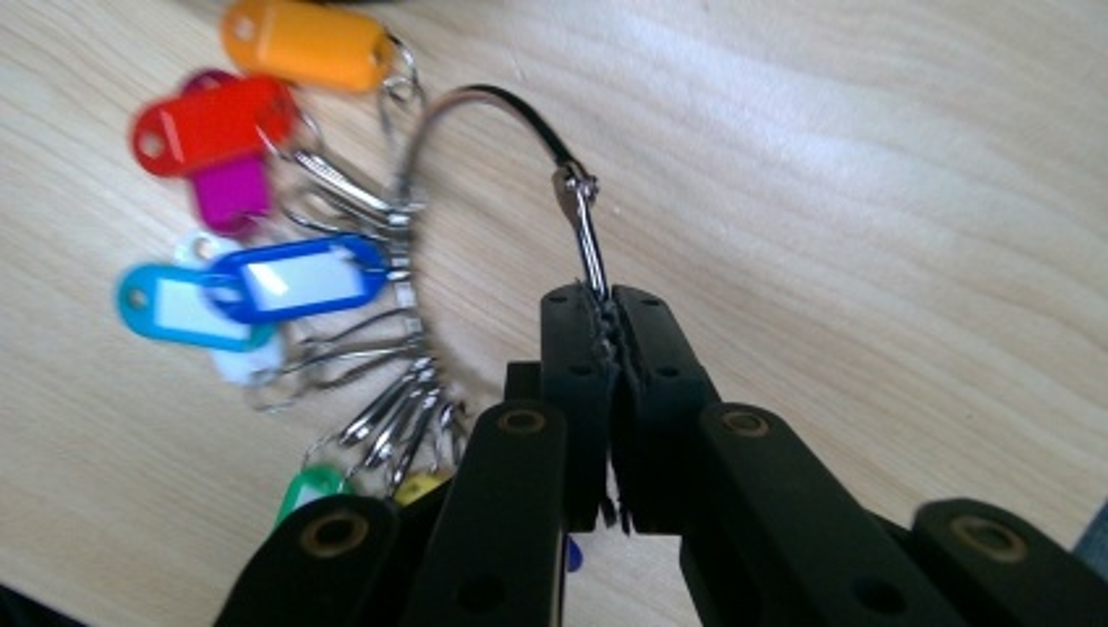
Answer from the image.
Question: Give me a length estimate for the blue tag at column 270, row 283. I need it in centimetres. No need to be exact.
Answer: 5

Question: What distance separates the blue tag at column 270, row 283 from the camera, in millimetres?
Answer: 163

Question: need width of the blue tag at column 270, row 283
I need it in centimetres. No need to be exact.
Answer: 2

